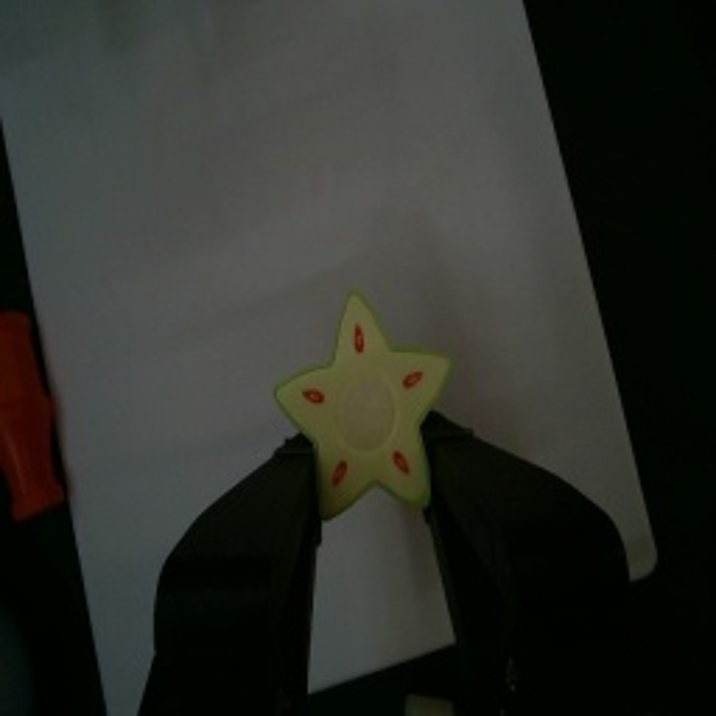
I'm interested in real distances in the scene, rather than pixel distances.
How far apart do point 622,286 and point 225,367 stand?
19.8 cm

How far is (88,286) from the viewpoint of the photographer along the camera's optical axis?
0.230 m

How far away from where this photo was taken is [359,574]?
0.698 ft

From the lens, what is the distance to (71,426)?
0.229 m

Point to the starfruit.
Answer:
(373,415)

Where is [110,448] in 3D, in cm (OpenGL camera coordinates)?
(-13.0, -3.4, -22.8)

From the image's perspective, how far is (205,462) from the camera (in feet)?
0.734

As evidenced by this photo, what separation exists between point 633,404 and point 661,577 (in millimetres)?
64

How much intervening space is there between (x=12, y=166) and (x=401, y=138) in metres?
0.208

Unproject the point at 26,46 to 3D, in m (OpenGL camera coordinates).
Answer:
(-0.179, 0.127, -0.234)

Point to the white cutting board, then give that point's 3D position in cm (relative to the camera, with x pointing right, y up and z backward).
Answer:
[281,169], at (-4.0, 7.3, -22.2)

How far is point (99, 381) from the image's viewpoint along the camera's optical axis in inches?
9.00

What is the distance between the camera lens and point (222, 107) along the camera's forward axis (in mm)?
224

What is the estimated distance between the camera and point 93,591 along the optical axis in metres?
0.227

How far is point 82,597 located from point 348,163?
0.717 ft

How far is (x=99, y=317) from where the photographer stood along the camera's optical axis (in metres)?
0.229
